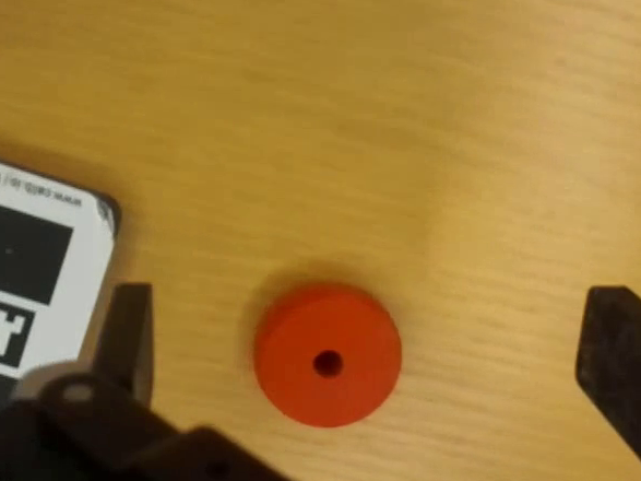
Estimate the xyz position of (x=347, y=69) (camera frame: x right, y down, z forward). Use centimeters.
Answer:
(0.6, -4.0, 18.7)

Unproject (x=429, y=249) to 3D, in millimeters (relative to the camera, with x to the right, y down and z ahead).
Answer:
(26, 2, 204)

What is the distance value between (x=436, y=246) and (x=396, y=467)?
0.205 ft

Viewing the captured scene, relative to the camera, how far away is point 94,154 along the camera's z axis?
0.18m

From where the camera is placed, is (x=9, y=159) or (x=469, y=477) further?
(x=469, y=477)

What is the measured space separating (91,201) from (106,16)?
42 mm

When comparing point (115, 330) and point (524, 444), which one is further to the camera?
point (524, 444)

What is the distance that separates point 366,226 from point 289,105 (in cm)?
3.6

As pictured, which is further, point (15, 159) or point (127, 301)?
point (15, 159)

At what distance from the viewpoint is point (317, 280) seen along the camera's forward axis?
0.20 metres

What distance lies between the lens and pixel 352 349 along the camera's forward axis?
20.0 centimetres

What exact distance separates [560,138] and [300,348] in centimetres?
8.0

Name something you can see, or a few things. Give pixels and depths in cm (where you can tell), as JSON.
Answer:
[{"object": "bench", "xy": [454, 77], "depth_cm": 19.2}, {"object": "small orange ring", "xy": [329, 356]}]

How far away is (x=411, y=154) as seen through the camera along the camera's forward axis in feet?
0.64

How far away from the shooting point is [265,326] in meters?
0.20

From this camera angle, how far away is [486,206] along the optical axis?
20.3cm

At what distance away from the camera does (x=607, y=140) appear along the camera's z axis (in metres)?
0.20

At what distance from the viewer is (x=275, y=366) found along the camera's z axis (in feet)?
0.65
